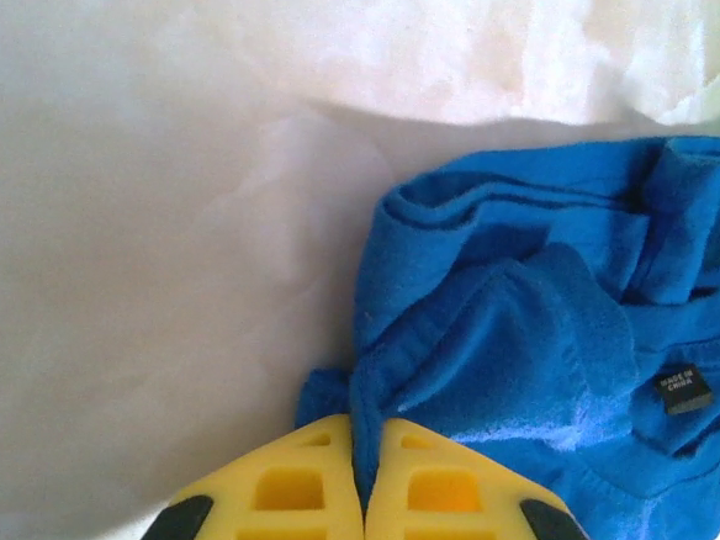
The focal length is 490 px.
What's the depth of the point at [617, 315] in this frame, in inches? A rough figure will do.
Looks like 4 inches.
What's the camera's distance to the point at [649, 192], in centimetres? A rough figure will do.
Around 15 centimetres.
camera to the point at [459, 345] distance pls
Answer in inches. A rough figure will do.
The depth is 4 inches.
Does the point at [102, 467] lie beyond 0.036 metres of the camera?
Yes.
